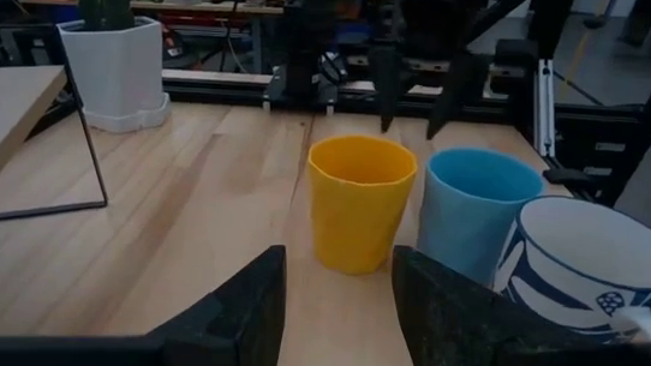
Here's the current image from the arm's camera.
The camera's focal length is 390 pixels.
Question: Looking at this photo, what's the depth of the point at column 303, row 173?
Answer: 0.49 m

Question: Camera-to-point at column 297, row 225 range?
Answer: 0.40 m

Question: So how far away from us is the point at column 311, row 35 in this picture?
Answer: 0.60 m

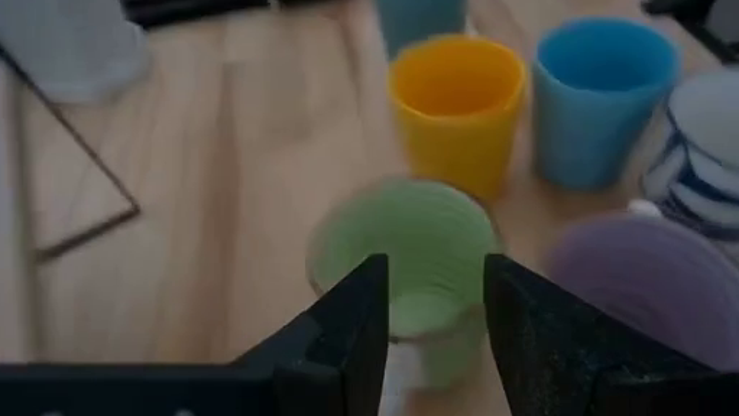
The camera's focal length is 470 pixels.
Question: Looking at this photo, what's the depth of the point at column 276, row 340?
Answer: 0.07 m

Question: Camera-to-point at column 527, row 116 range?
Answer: 0.40 m

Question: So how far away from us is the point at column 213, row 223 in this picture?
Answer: 0.38 m

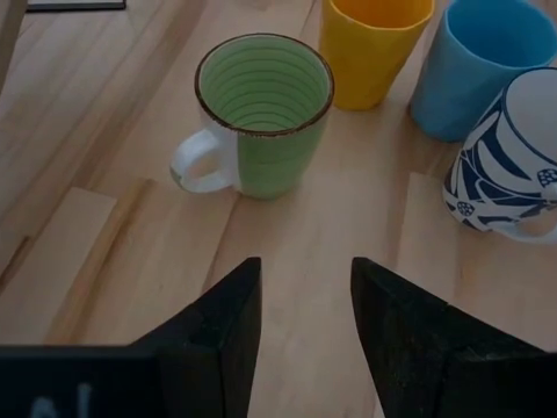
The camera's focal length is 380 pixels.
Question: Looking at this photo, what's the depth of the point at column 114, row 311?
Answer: 0.27 m

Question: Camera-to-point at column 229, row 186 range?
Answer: 0.29 m

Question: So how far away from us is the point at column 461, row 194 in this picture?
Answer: 0.29 m

